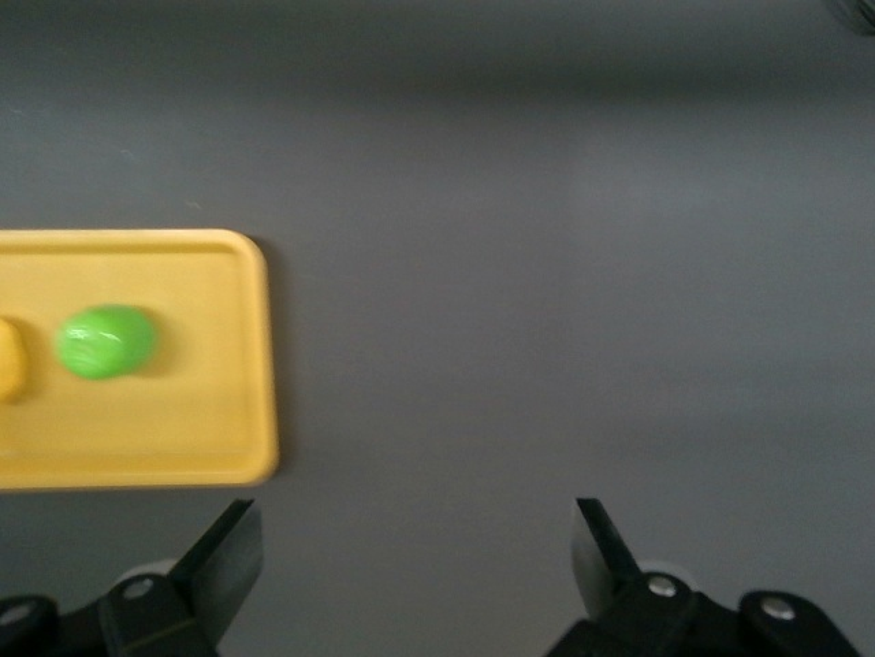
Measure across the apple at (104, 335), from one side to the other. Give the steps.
Real size ≈ 7.0 cm
Opposite edges: (100, 307), (112, 377)
Size in pixels = √((112 − 100)² + (377 − 307)²) = 71 px
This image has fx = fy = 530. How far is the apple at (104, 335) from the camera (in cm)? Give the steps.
Depth = focal length × real size / size in pixels = 530 × 7.0 / 71 = 52.3 cm
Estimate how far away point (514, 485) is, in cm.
60.0
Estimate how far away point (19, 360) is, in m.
0.54
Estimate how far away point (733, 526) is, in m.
0.62
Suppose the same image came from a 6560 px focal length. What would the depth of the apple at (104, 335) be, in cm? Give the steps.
Depth = focal length × real size / size in pixels = 6560 × 7.0 / 71 = 646.8 cm
